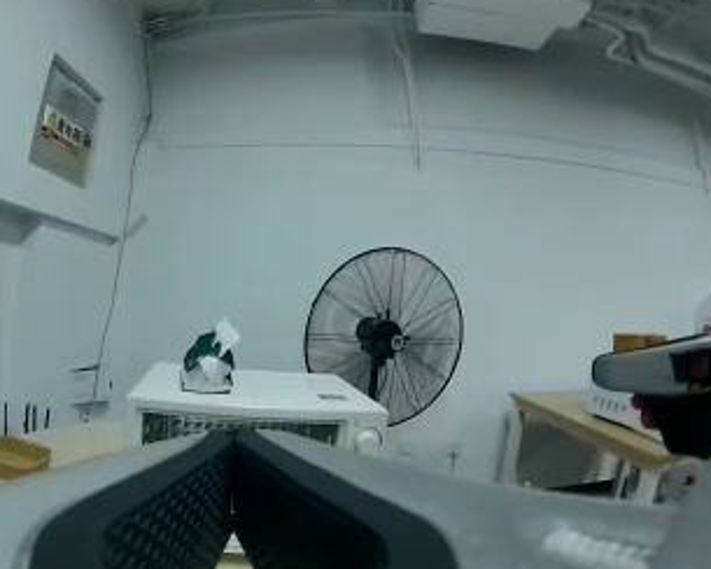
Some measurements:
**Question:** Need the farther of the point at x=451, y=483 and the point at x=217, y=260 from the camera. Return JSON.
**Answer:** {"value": "point at x=217, y=260"}

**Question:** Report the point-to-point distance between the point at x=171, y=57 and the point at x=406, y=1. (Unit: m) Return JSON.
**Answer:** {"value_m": 1.69}

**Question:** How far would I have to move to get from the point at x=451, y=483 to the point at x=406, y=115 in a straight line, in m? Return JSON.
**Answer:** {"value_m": 2.36}

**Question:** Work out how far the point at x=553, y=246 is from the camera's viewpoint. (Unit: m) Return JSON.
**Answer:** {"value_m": 2.23}

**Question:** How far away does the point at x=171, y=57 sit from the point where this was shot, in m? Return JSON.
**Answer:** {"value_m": 1.94}

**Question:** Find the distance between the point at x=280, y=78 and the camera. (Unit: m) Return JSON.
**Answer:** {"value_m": 2.05}

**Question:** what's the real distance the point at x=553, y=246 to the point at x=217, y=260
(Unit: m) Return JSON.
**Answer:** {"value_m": 2.05}

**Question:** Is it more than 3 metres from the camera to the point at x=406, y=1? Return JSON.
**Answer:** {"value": false}

